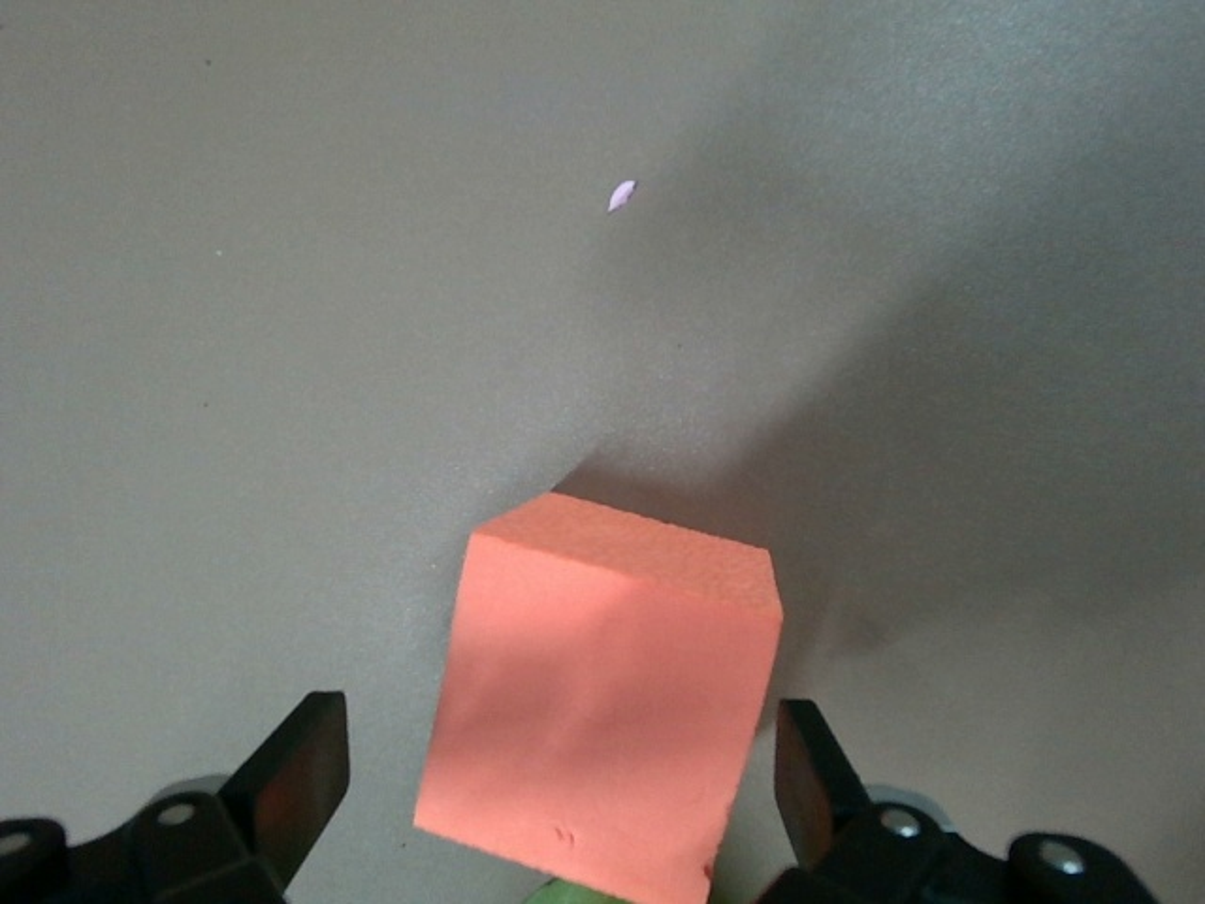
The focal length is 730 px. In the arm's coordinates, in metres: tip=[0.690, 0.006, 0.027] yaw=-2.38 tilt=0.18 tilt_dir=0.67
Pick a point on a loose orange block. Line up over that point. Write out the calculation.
Loose orange block: pixel (603, 707)
Where the gripper would land: (562, 736)
Error right in the image: about 0.015 m
Error up in the image: about 0.019 m
Image right, in the arm's axes = (cos(yaw), sin(yaw)) = (cos(-2.38), sin(-2.38)) = (-0.724, -0.690)
Image up, in the arm's axes = (-sin(yaw), cos(yaw)) = (0.690, -0.724)
Move = error right * image right + error up * image up = 0.015 * (-0.724, -0.690) + 0.019 * (0.690, -0.724) = (0.002, -0.024) m
Target = tip + move = (0.690, 0.006) + (0.002, -0.024) = (0.692, -0.018) m
Length of the move = sqrt(0.002^2 + (-0.024)^2) = 0.024 m
Lined up before the move (within 0.02 m)? 0.024 >= 0.02, so no
